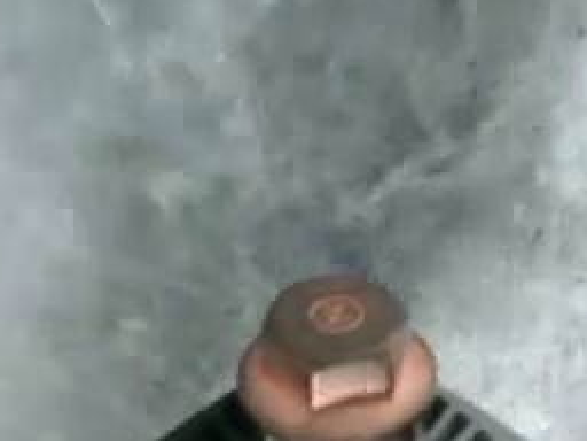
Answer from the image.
Please tell me the depth of the spot at pixel (x=501, y=276) as seen from the camera. No need to be exact.
About 9 inches
What depth does the camera see the spot at pixel (x=533, y=334) at? No need to be exact.
About 9 inches
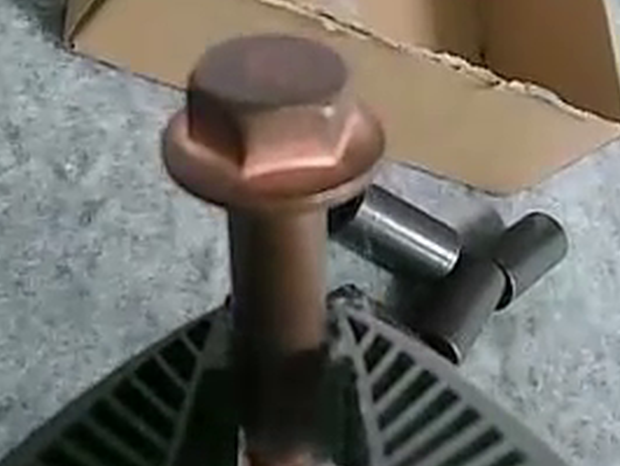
Please tell me the depth of the spot at pixel (x=502, y=297) as seen from the camera. No need to be exact.
About 12 inches
What depth does the camera see the spot at pixel (x=99, y=152) at? No need to be exact.
About 10 inches
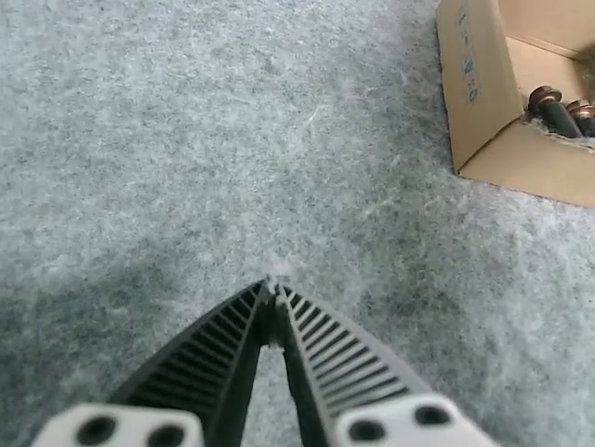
Please tell me the depth of the spot at pixel (x=185, y=66) as seen from the camera. No need to be exact.
About 9 inches
What depth does the camera see the spot at pixel (x=376, y=167) at? No need to be exact.
About 9 inches
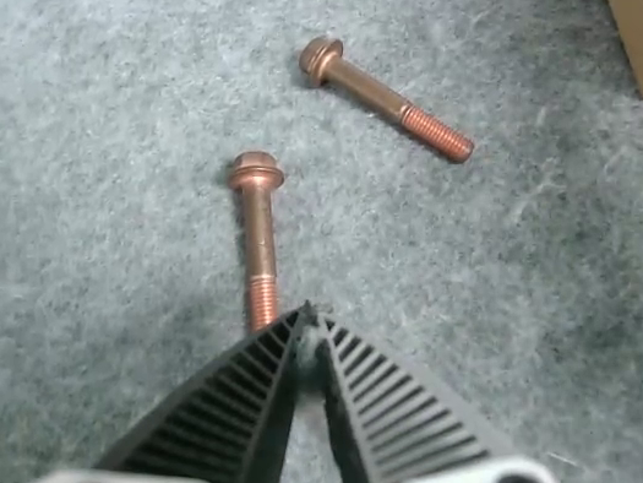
Please tell me the depth of the spot at pixel (x=500, y=171) as seen from the camera. No need to be exact.
About 8 inches
What depth does the camera see the spot at pixel (x=443, y=343) at? No need to be exact.
About 7 inches
